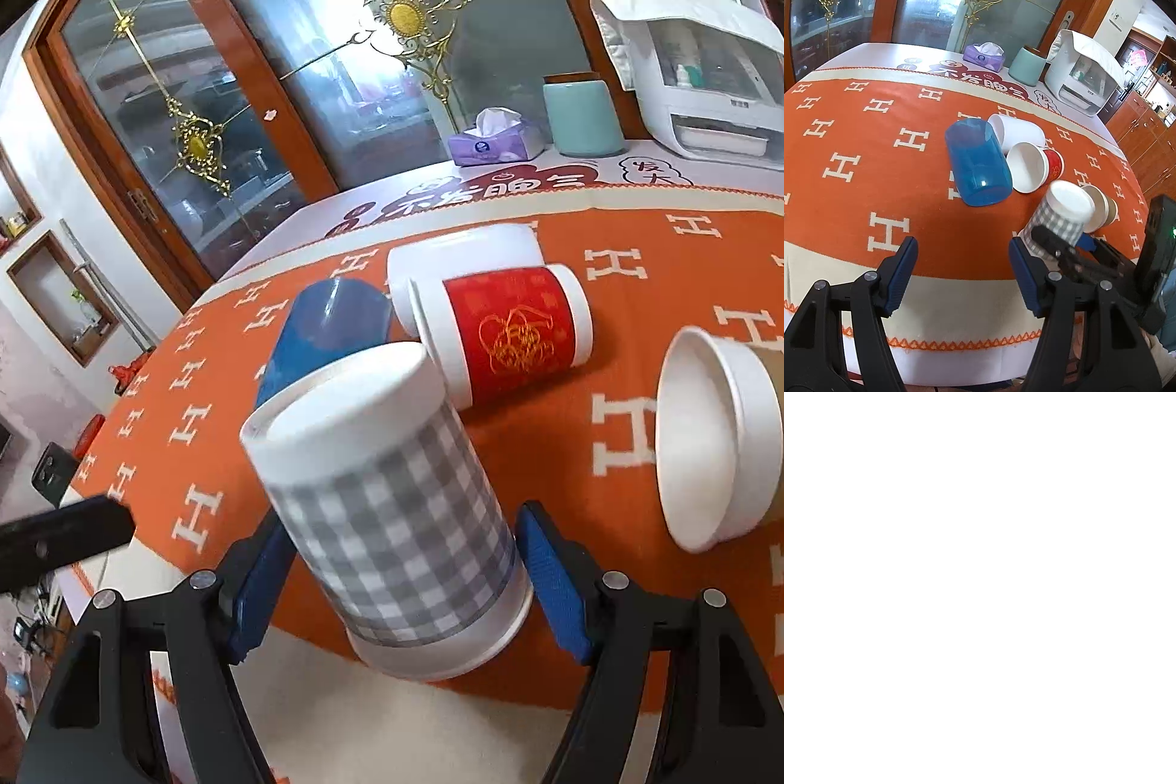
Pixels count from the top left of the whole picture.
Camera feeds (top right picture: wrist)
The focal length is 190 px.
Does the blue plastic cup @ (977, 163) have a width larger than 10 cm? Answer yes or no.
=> no
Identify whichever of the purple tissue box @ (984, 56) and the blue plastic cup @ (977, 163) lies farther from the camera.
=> I'd go with the purple tissue box.
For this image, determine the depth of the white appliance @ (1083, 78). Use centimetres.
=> About 49.5 cm from the camera.
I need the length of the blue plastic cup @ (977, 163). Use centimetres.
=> Looks like 11.8 cm.
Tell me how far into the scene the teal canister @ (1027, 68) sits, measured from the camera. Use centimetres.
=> 51.6 cm or so.
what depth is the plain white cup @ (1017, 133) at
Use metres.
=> Its depth is about 0.269 m.
